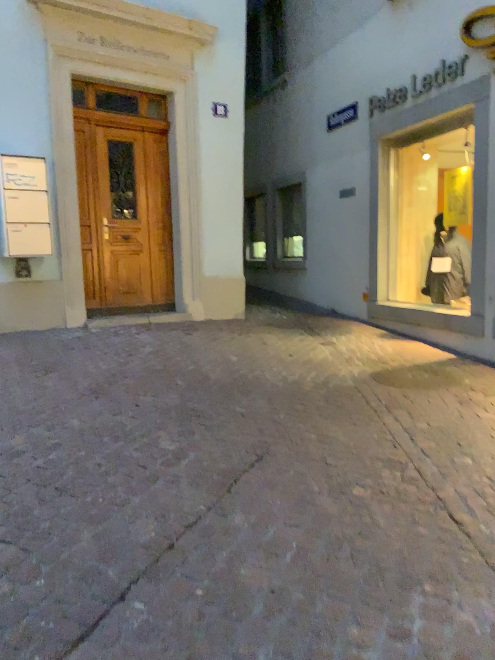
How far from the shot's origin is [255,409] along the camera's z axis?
3602 mm

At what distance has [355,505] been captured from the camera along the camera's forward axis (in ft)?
8.12

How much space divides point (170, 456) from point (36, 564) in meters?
0.99

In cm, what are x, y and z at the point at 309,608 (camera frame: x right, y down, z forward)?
(21, 94, 180)

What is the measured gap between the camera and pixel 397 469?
286cm

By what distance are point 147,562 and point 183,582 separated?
172mm

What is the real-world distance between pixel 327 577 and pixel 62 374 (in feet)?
8.77

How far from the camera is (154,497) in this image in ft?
7.97

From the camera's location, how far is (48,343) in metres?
4.87

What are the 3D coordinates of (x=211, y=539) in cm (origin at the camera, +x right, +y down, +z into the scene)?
(-14, 85, 215)

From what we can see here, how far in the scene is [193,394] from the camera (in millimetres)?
3797

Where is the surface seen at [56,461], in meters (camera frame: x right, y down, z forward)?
(-0.93, 0.68, 2.69)

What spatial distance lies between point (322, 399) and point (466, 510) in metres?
1.50

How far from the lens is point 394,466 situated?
2.89 metres

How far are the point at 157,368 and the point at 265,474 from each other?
1812 millimetres

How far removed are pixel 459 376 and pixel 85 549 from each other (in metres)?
3.40

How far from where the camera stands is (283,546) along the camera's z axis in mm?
2129

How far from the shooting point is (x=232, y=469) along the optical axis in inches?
108
